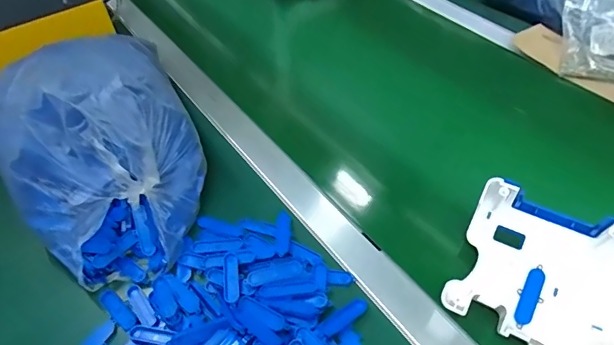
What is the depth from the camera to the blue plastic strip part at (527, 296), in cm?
39.3
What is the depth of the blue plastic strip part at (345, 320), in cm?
39.6
